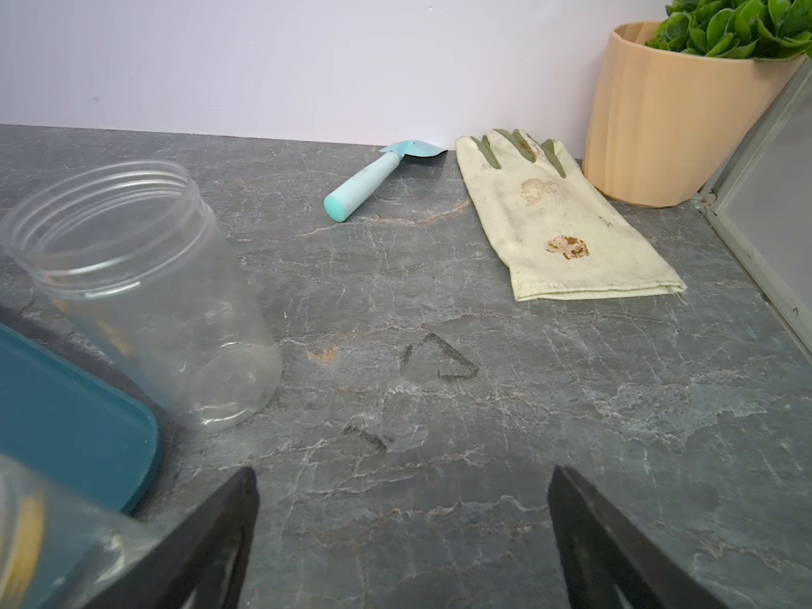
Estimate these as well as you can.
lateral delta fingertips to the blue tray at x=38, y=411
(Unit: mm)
218 millimeters left

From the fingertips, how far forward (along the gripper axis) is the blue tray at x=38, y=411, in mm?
Approximately 89 millimeters

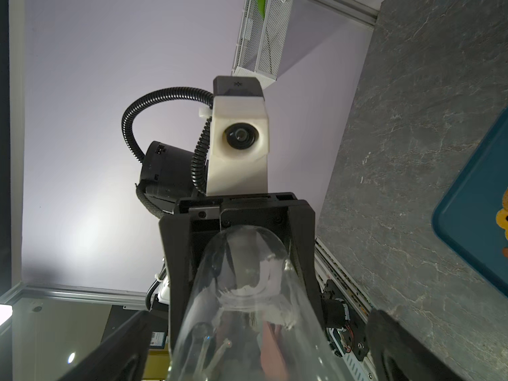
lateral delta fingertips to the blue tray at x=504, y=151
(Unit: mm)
343 millimeters right

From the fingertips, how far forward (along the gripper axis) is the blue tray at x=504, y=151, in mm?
Approximately 249 millimeters

